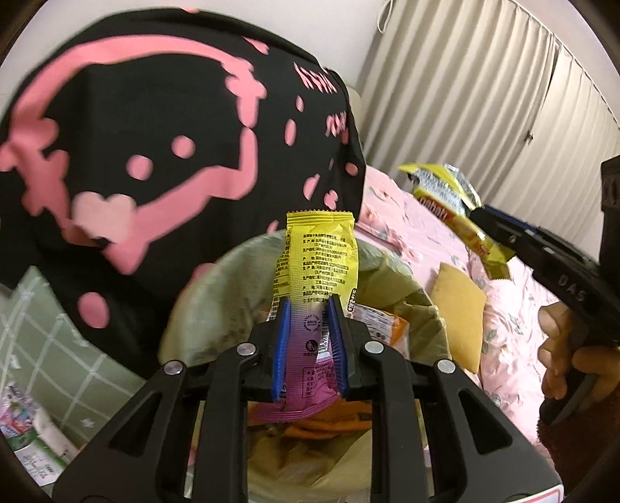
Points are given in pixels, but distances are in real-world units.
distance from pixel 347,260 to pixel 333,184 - 29.9 inches.
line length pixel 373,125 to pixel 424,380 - 75.0 inches.
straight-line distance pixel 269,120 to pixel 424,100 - 66.3 inches.
